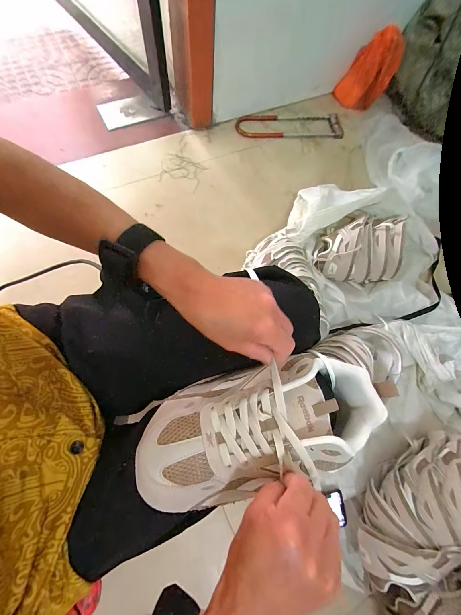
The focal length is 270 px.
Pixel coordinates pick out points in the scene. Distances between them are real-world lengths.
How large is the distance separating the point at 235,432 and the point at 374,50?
1239 mm

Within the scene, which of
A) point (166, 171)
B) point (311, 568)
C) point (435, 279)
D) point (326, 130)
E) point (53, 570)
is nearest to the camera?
point (311, 568)

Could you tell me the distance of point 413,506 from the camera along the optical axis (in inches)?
20.12

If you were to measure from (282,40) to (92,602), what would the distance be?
1408 mm

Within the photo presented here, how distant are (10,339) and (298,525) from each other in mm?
303

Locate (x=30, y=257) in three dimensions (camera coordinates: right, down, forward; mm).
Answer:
(-403, -100, 544)

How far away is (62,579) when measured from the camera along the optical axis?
24.5cm

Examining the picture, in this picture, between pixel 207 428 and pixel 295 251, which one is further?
pixel 295 251

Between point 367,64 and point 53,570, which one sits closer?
point 53,570

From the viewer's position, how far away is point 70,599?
0.243 m

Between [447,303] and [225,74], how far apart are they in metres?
0.964

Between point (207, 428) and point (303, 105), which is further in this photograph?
point (303, 105)

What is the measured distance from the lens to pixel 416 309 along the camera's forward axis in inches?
28.33

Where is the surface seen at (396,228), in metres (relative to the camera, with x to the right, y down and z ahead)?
(0.408, -0.196, 0.666)

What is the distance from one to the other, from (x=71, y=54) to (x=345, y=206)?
4.512 ft

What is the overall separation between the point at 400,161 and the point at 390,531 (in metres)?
1.009

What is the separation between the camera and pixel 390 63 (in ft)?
3.018

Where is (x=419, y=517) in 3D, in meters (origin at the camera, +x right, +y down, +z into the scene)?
(0.349, 0.389, 0.500)

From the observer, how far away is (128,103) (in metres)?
0.959

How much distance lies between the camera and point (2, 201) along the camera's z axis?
0.703 feet

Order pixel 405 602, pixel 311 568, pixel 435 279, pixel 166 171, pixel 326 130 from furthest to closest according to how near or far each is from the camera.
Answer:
pixel 326 130
pixel 166 171
pixel 435 279
pixel 405 602
pixel 311 568

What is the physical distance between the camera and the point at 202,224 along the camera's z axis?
82.6 centimetres

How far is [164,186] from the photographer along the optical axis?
0.870 m
